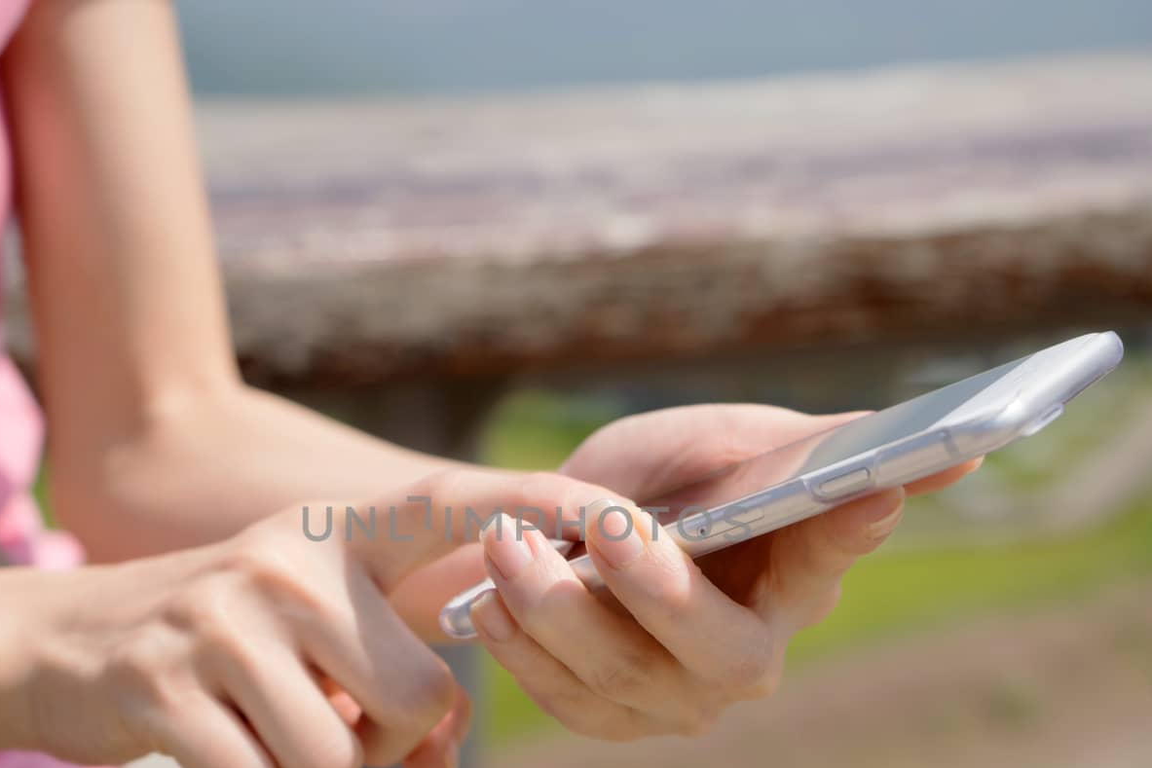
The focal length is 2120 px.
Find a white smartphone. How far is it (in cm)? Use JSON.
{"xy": [860, 458], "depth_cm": 41.4}
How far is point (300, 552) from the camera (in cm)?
47.7
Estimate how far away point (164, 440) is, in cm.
58.9
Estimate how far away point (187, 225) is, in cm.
58.7
